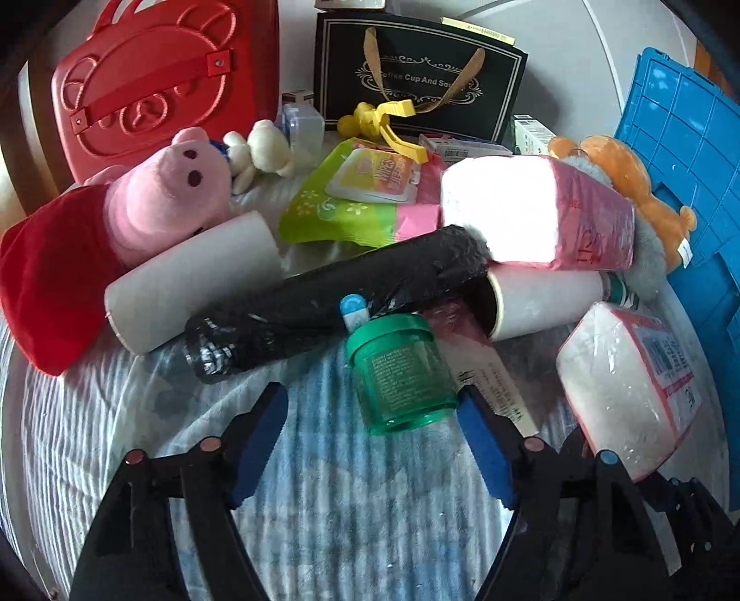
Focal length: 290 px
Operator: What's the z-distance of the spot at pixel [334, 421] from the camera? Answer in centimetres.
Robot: Looks like 13 cm.
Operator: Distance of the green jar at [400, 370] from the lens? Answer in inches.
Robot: The camera is 4 in from the green jar at [400, 370].
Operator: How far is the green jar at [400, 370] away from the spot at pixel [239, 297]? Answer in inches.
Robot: 3 in or so.
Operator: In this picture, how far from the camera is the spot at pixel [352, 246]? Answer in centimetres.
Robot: Close to 19 cm.
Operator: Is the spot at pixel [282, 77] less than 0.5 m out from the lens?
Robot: Yes
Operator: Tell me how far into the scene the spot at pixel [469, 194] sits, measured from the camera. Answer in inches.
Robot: 5 in, roughly.
